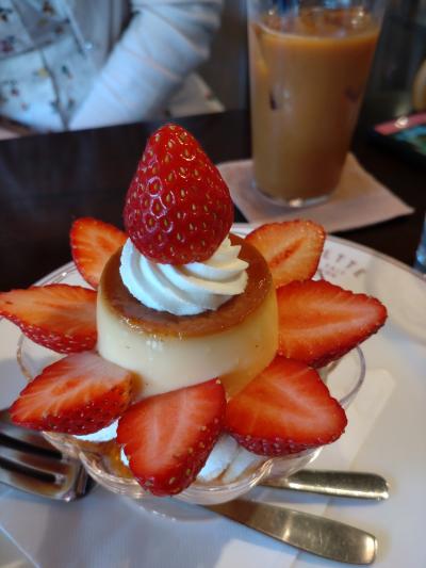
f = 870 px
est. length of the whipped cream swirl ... 4.5 centimeters
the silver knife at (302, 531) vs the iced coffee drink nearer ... the silver knife
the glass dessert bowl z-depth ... 32.0 centimeters
